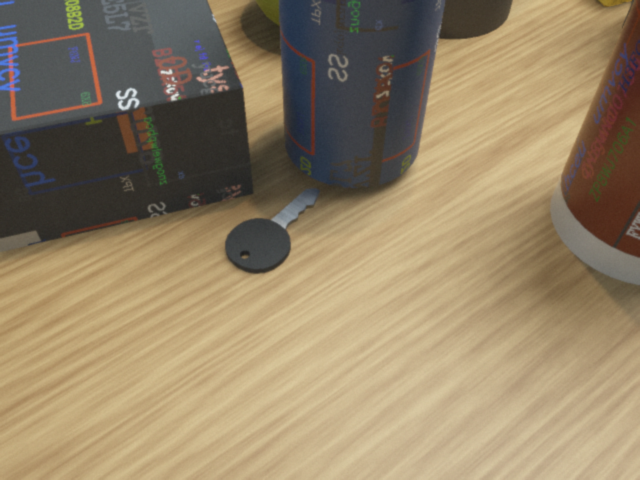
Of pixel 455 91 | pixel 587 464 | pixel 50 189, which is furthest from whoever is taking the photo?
pixel 455 91

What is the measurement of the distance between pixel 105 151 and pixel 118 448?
104 millimetres

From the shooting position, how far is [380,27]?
0.21 m

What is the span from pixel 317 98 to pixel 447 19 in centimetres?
13.8

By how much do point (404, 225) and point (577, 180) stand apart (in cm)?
6.9

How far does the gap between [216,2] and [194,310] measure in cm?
21.1

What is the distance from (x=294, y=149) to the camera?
0.28 metres

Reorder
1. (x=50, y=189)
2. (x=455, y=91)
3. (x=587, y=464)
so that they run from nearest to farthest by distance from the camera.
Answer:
(x=587, y=464) → (x=50, y=189) → (x=455, y=91)

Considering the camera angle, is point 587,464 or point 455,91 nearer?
point 587,464

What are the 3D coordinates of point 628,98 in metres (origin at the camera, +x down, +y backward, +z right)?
(-0.046, -0.209, 0.099)

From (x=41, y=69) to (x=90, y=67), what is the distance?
0.70 inches

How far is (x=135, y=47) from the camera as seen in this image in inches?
9.76

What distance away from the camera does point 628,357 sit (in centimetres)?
23.0

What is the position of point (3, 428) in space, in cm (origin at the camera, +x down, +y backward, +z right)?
(6.1, -21.1, -10.3)

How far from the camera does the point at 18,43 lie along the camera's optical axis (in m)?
0.25

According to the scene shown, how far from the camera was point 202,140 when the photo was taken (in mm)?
246

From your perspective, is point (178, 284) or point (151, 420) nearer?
point (151, 420)

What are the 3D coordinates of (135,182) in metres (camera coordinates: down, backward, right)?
(-0.022, -0.251, -0.072)

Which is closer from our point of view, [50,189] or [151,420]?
[151,420]

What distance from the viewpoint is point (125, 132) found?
0.23 metres

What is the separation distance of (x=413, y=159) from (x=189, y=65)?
0.10 m

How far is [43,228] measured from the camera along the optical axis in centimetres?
25.4

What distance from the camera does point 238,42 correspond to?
349mm
